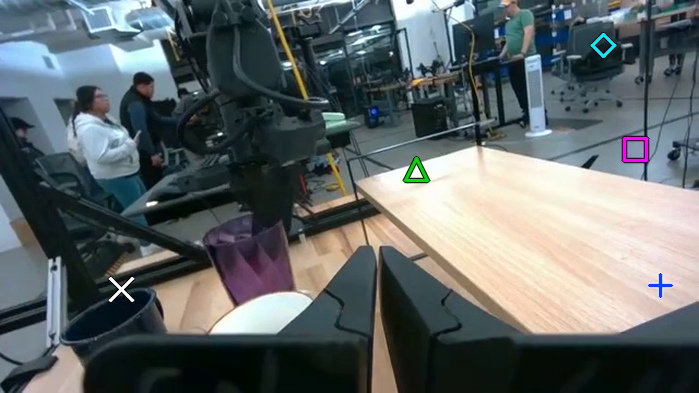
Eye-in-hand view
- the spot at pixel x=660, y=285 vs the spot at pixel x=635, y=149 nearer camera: The spot at pixel x=660, y=285.
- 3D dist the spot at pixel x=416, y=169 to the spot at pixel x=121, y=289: 580 mm.
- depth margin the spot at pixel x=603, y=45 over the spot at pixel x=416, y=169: 3175 mm.
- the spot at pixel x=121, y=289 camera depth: 651 mm.
